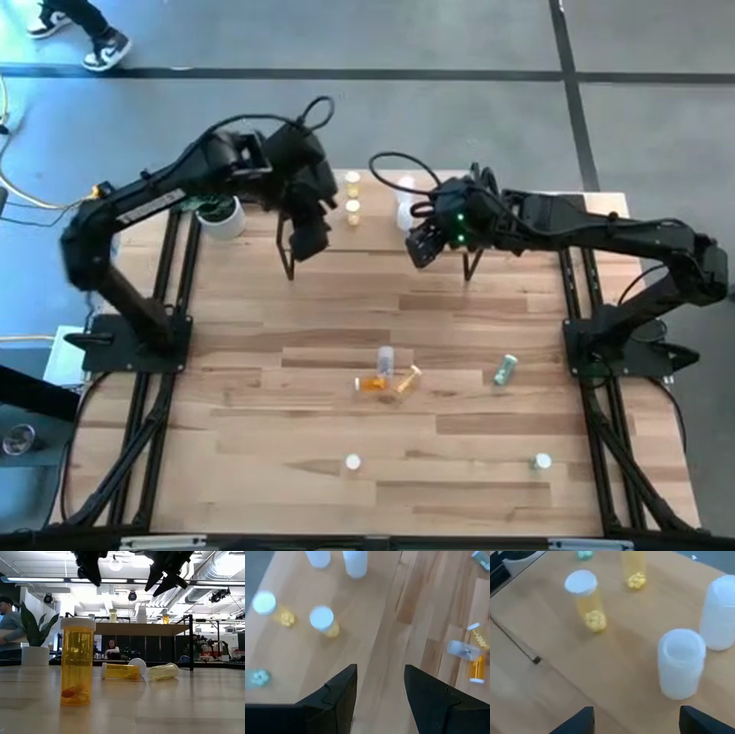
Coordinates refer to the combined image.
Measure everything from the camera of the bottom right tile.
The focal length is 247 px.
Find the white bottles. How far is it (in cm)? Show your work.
Pixel: (681, 661)
Edges: (657, 664), (704, 664)
Apparent size = 704 − 657 = 47 px
Physical size ≈ 3.2 cm
Distance from the camera = focal length × physical size / apparent size = 247 × 3.2 / 47 = 16.8 cm
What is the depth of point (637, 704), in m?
0.216
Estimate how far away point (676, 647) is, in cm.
16.6
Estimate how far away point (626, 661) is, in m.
0.234
